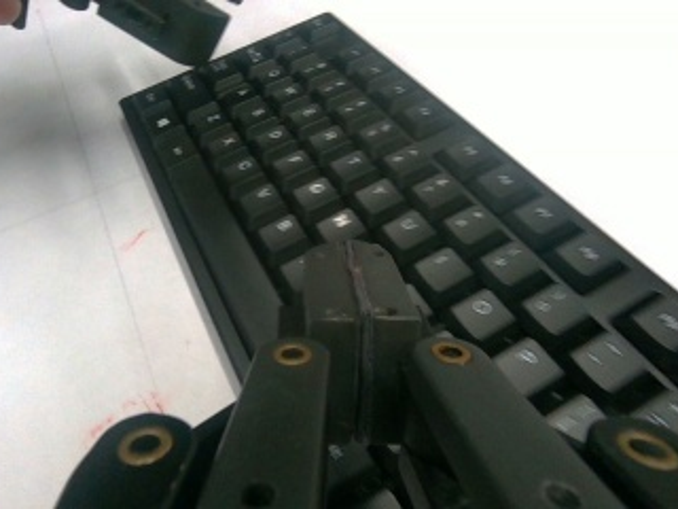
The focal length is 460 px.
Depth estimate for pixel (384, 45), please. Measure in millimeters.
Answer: 264
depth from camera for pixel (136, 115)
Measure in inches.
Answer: 8.6
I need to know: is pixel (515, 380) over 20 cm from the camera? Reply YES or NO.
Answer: NO.
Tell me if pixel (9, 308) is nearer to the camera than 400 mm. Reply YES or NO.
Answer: YES.
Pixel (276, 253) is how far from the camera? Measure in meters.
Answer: 0.160
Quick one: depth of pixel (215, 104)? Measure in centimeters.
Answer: 21.2
